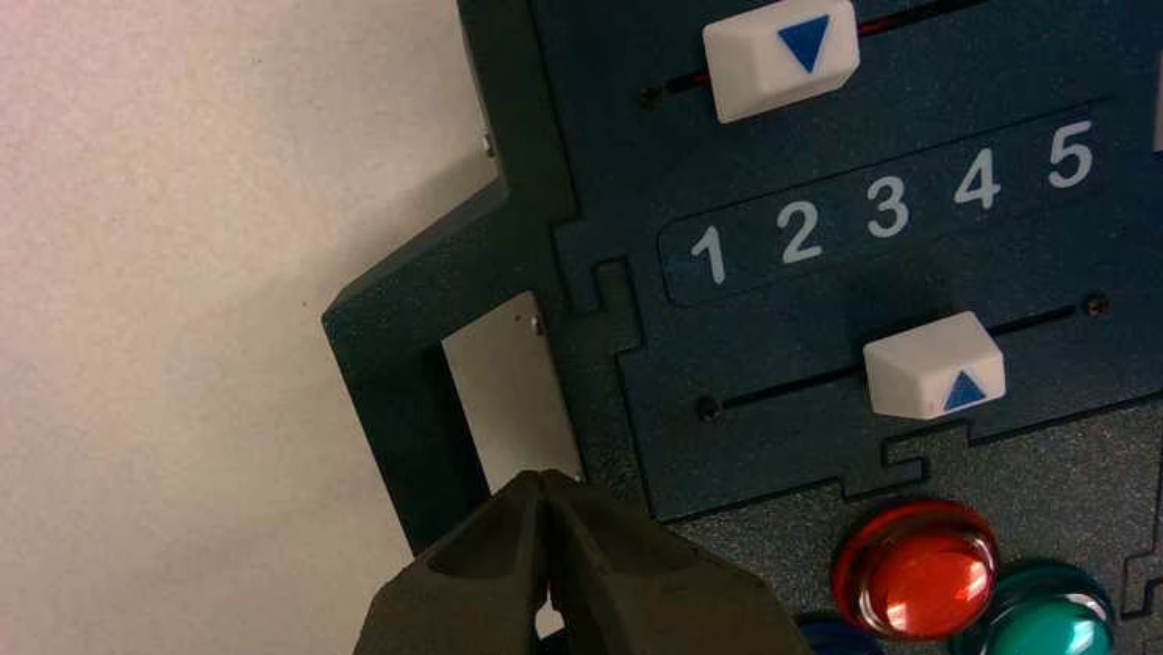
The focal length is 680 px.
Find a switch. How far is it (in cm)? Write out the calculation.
Location: (935, 366)
Edges: (921, 327), (947, 414)
Span in pixels = √((947 - 921)² + (414 - 327)²) = 91 px
Real span ≈ 1.5 cm
Distance = focal length × real span / span in pixels = 680 × 1.5 / 91 = 11.2 cm
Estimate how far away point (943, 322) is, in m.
0.111
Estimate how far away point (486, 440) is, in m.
0.221
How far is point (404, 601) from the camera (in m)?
0.081
